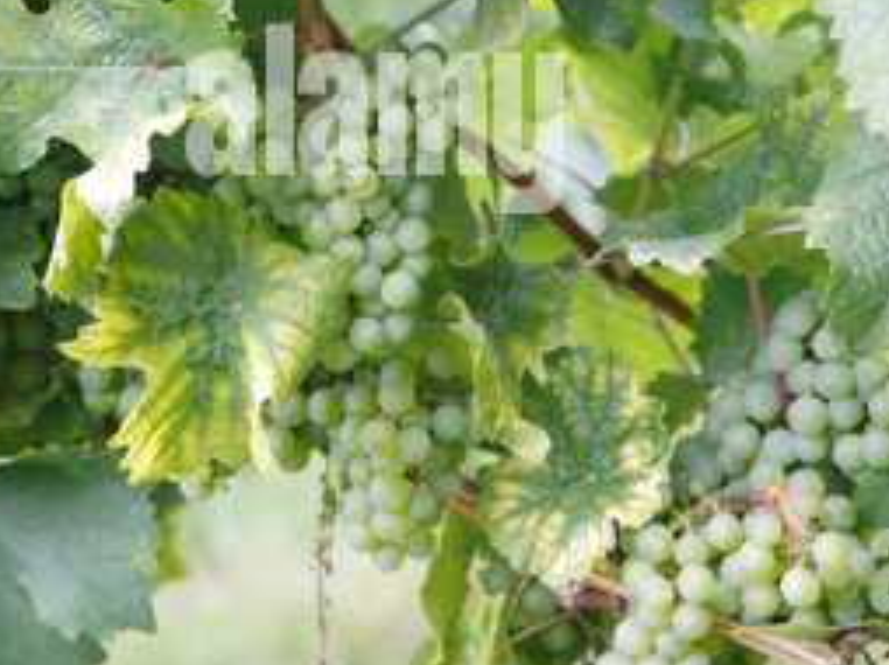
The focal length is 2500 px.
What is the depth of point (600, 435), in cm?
76.6
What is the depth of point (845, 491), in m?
0.749
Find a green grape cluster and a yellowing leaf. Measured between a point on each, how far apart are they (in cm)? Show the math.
Green grape cluster: at (383, 334), depth ~ 72.9 cm
Yellowing leaf: at (208, 330), depth ~ 73.3 cm
Difference across the image ~ 5.1 cm
Depth difference = 73.3 - 72.9 = 0.4 cm
Straight-line distance = sqrt(difference across the image**2 + depth difference**2) = sqrt(5.1**2 + 0.4**2) = 5.1 cm
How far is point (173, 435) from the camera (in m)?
0.723
